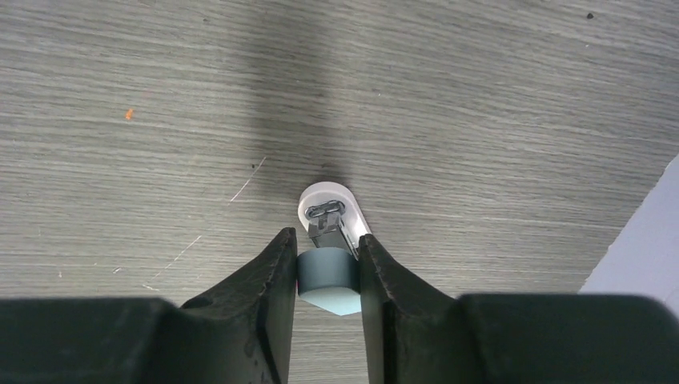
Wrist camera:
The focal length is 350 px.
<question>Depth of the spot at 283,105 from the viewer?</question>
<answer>About 0.144m</answer>
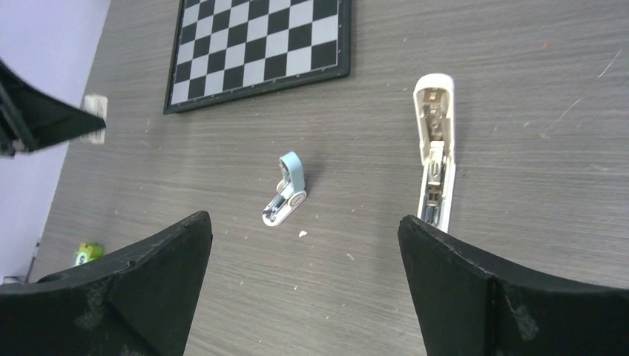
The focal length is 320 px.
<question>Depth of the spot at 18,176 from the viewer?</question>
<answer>About 0.653m</answer>
